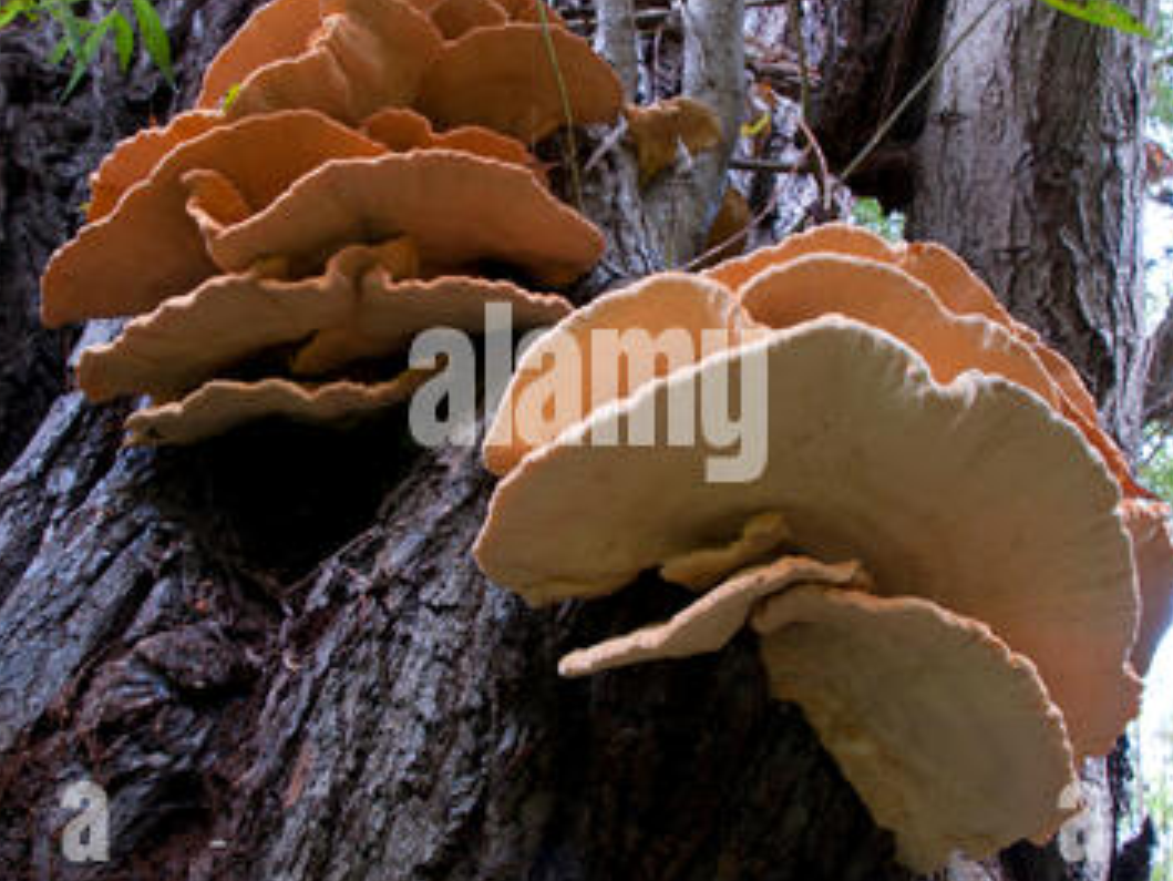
Q1. How much does the fungus cap at (855, 497) measure along its longest side? A rough figure will do. Don't use digits.
A1. twenty-three centimetres

Q2. From the camera, how far is the fungus cap at (855, 497)? A rough figure will do. Don't use digits.
A2. fifty-six centimetres

